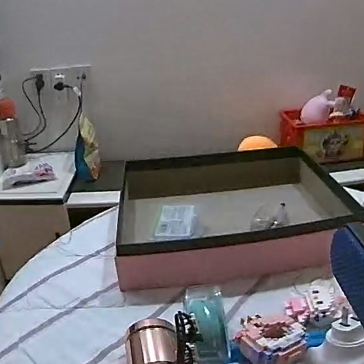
How far from the camera would you say the shiny copper-coloured tin at <153, 340> is? Report lengths in cm.
That's 30.4 cm.
How far away does the striped white cloth at <54, 340> sit from the point where this was shot? Report lengths in cm.
Approximately 34.3 cm.
How far does point <205, 268> lie from the point of view of this shot? Report lengths in cm.
Roughly 41.6 cm.
what is distance of point <42, 246> to the camera
Report lengths in cm.
I'd say 130.5 cm.
What's the z-distance of point <286, 38> from the camera? Report lengths in cm.
143.9 cm or so.
please estimate depth for point <177, 226>
Report lengths in cm.
It's roughly 47.1 cm from the lens.
